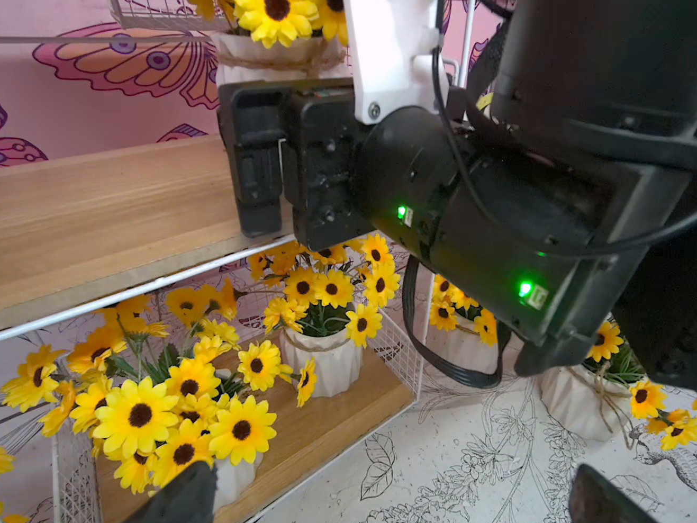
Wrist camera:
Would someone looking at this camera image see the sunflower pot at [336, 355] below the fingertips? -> no
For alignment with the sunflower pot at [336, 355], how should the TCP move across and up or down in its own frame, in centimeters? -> 5.8 left and 14.1 down
